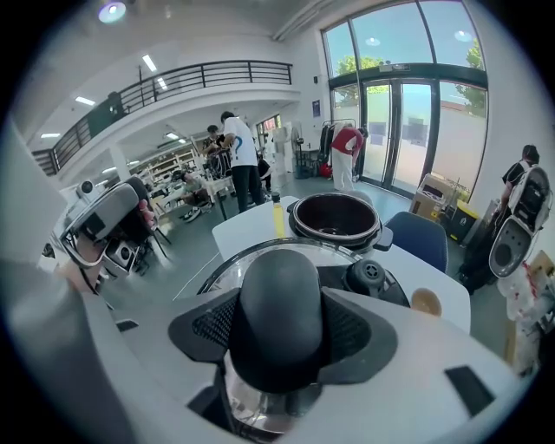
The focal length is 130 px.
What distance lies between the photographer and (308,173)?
14.140 ft

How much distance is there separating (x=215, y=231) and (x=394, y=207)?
312.4 cm

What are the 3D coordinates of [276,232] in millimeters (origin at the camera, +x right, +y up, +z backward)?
(-19, -41, -689)

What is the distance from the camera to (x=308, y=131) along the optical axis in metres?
3.99

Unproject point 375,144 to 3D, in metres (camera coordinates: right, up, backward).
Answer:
(2.447, 2.064, -2.585)

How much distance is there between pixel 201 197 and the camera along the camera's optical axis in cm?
297.0

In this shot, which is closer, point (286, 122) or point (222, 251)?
point (222, 251)

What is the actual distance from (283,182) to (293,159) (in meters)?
1.32

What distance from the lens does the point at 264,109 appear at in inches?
188.19

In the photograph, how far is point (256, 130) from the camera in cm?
637.2

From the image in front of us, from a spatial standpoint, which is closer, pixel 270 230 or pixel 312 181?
pixel 270 230

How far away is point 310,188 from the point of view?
11.268 ft

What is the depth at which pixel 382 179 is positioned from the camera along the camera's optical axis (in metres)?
2.81

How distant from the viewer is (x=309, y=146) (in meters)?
4.29

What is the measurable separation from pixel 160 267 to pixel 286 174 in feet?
15.61

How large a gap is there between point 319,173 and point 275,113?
12.941 ft

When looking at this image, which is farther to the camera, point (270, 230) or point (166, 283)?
point (166, 283)

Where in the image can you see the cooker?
(334, 221)
